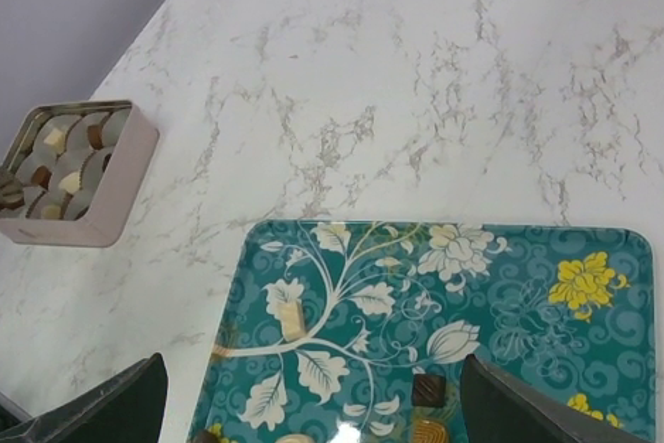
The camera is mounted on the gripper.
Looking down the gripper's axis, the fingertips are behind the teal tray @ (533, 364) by 16.7 centimeters.
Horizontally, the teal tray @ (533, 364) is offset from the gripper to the right.
